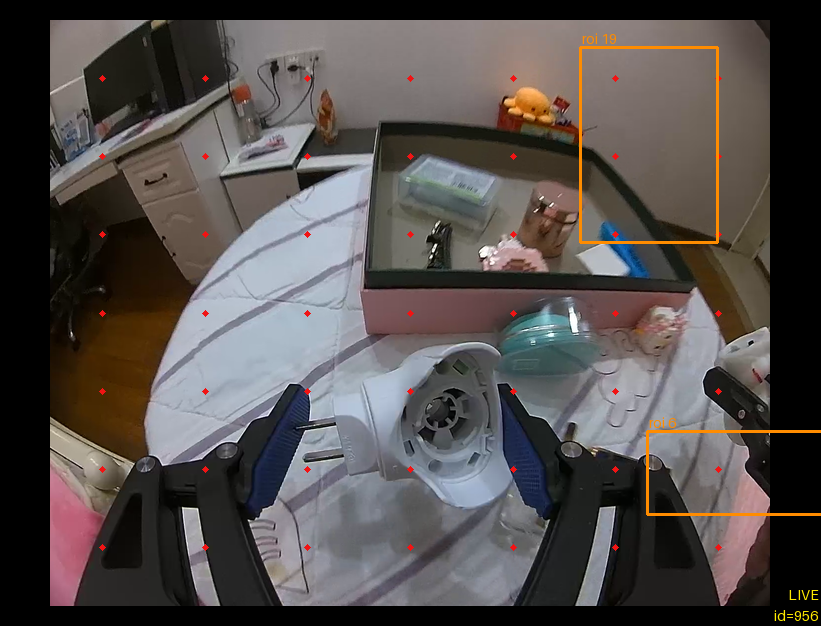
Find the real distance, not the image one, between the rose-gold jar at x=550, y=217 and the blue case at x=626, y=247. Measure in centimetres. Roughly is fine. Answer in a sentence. The direct distance between the rose-gold jar at x=550, y=217 and the blue case at x=626, y=247 works out to 11 cm.
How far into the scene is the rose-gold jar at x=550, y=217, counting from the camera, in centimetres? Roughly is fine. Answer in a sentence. Along the camera's viewing axis, the rose-gold jar at x=550, y=217 is 22 cm out.
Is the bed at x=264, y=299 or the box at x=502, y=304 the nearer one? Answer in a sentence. Depth-wise, of the bed at x=264, y=299 and the box at x=502, y=304, the nearer is the box.
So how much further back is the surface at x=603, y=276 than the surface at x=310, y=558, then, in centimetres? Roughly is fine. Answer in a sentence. From the camera, the surface at x=603, y=276 is more distant than the surface at x=310, y=558 by 5 cm.
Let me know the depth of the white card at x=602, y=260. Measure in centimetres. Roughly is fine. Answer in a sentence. From the look of it, the white card at x=602, y=260 is 22 cm from the camera.
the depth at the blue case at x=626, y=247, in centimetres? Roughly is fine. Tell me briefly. The depth of the blue case at x=626, y=247 is 25 cm.
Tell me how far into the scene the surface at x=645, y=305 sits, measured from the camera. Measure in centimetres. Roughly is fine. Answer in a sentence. The surface at x=645, y=305 appears at a camera distance of 19 cm.
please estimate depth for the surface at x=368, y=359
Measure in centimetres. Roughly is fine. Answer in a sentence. The z-distance from the camera to the surface at x=368, y=359 is 19 cm.
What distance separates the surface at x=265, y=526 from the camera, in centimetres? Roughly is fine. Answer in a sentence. The distance from the camera to the surface at x=265, y=526 is 12 cm.
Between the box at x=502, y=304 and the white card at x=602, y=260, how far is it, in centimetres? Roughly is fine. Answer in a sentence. The real-world distance between the white card at x=602, y=260 and the box at x=502, y=304 is approximately 12 cm.
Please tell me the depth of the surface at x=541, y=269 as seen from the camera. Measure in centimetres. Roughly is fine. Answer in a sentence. From the lens, the surface at x=541, y=269 is about 21 cm away.
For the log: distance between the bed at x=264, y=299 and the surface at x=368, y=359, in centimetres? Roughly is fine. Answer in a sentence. The 3D distance between the bed at x=264, y=299 and the surface at x=368, y=359 comes to 9 cm.
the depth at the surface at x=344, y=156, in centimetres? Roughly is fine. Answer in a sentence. From the lens, the surface at x=344, y=156 is about 96 cm away.
